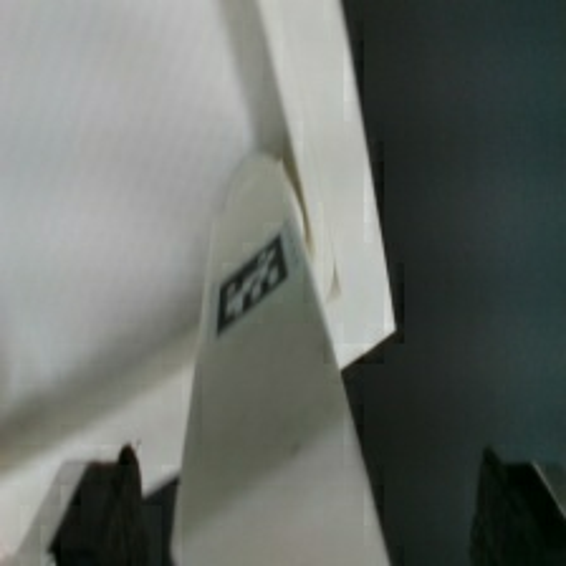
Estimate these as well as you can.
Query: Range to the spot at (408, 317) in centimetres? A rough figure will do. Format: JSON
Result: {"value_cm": 21}
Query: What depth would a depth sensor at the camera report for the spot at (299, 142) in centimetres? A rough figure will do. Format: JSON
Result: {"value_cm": 16}
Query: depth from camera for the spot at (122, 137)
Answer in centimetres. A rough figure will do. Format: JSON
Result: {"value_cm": 17}
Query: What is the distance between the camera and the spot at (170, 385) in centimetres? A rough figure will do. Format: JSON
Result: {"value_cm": 18}
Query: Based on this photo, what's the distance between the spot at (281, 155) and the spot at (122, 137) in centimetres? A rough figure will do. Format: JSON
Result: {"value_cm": 7}
